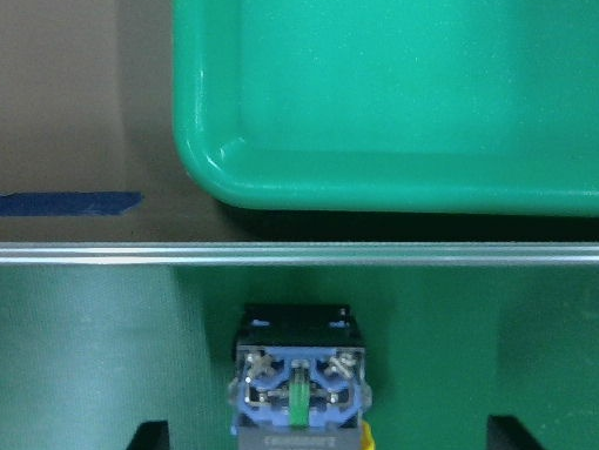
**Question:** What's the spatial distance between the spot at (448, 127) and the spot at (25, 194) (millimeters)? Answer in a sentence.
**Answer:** The spot at (448, 127) and the spot at (25, 194) are 174 mm apart.

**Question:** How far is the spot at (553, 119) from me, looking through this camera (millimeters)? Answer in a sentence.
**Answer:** The camera sees the spot at (553, 119) at a depth of 221 mm.

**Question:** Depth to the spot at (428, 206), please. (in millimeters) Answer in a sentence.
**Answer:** The picture puts the spot at (428, 206) at a depth of 201 mm.

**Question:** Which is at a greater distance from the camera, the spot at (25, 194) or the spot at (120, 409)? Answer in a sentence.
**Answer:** Looking at the spot at (25, 194) and the spot at (120, 409), the one further back is the spot at (25, 194).

